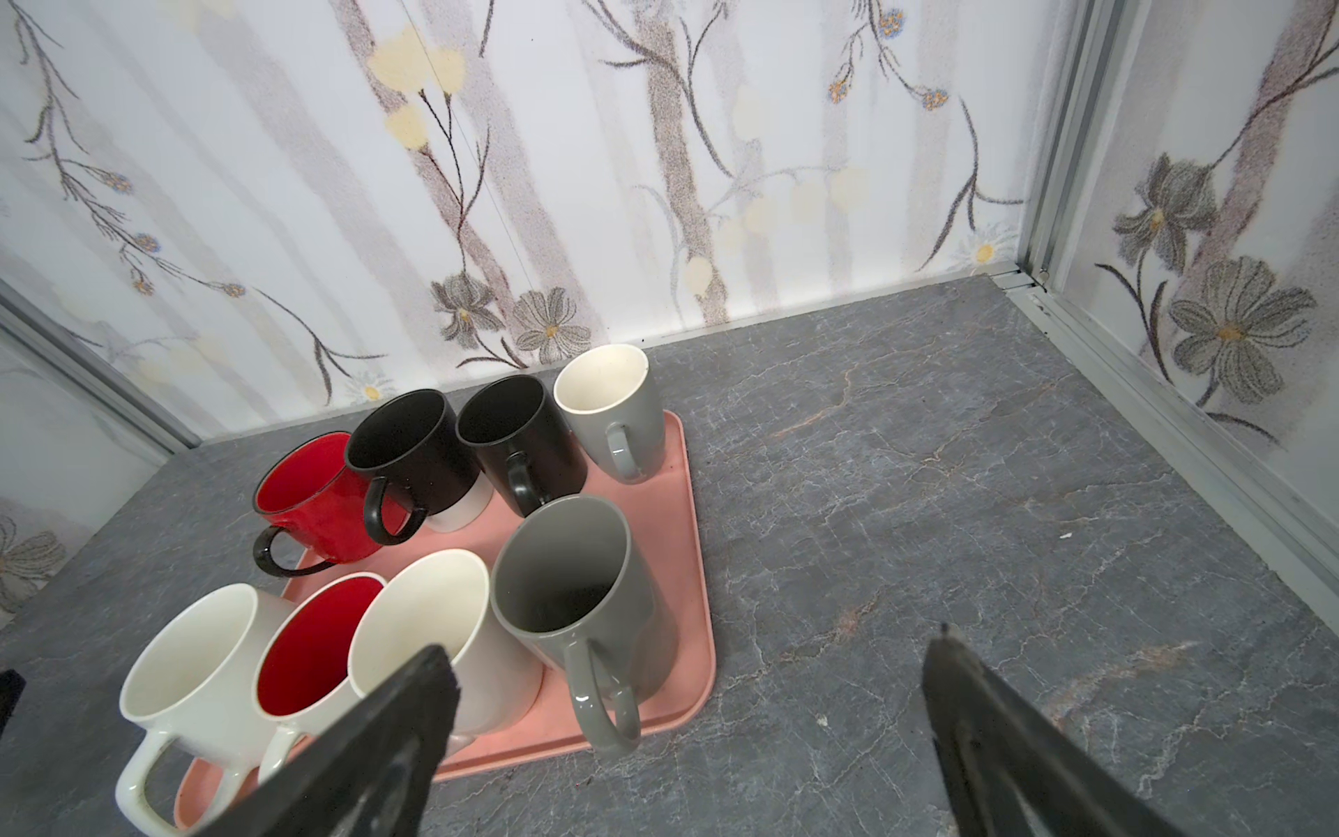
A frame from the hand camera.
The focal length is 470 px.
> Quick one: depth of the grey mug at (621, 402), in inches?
14.0 in
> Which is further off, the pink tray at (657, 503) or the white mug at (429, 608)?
the pink tray
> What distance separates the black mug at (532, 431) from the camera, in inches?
14.9 in
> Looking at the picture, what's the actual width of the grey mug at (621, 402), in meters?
0.073 m
